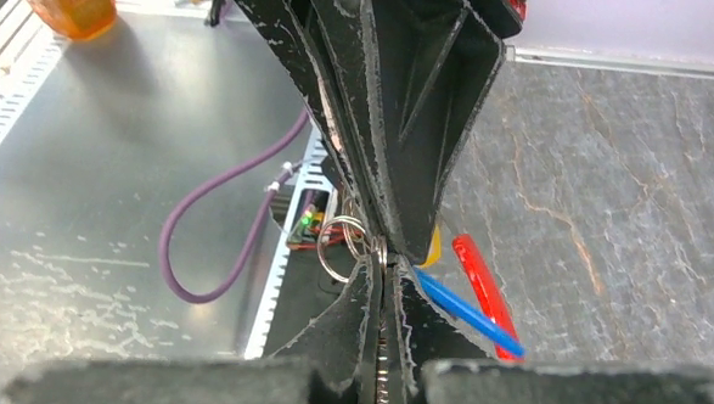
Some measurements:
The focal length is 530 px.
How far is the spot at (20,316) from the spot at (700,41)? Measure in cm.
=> Approx. 80.8 centimeters
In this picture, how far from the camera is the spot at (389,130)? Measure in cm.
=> Approx. 15.0 centimeters
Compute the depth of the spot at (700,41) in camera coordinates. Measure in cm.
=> Approx. 63.7 centimeters
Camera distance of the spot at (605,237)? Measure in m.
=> Approx. 0.483 meters
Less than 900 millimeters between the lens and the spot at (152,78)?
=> Yes
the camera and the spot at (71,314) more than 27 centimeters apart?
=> Yes
